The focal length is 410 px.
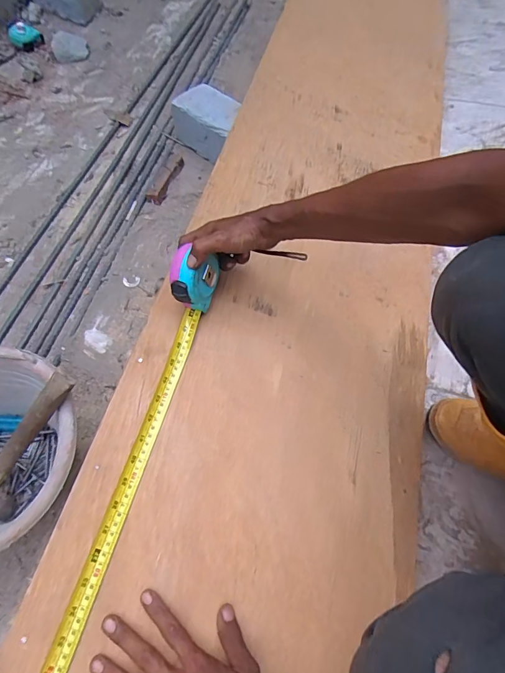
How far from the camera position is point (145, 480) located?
464 mm

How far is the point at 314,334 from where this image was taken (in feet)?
1.931

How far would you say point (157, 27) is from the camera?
1.298 meters

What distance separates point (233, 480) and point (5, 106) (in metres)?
1.214

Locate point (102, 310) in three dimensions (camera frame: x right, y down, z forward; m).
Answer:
(-0.281, -0.048, 0.762)

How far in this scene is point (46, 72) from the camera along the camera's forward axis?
118.5cm

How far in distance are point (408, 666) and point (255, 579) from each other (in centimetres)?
24.1

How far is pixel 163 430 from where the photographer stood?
1.620 feet

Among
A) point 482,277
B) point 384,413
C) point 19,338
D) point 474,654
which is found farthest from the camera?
point 19,338

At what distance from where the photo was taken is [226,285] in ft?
1.949

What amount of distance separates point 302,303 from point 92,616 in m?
0.452

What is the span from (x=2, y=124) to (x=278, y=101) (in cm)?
75.6

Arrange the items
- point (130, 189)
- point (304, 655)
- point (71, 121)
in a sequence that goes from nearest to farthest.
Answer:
1. point (304, 655)
2. point (130, 189)
3. point (71, 121)

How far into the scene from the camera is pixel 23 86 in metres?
1.157

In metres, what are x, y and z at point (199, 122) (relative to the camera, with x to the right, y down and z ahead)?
(-0.116, -0.465, 0.886)

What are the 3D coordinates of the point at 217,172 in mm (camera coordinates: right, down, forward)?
(-58, -274, 679)

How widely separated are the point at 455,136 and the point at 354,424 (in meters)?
0.793

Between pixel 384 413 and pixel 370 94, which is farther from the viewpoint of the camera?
pixel 370 94

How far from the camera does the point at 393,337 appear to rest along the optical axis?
0.617 metres

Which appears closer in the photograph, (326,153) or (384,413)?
(384,413)

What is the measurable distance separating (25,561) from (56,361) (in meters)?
0.304

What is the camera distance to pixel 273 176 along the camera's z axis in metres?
0.707

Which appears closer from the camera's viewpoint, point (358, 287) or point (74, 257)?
point (358, 287)
